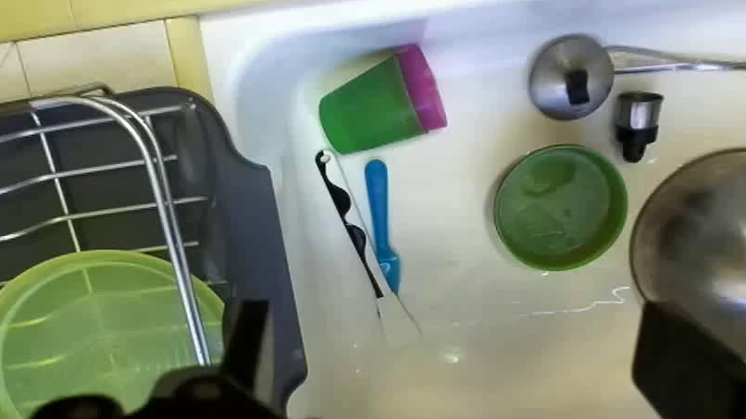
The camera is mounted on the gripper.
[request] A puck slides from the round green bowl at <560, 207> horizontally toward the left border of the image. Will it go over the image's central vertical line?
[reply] Yes
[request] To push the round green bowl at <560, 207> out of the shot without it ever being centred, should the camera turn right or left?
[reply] Left
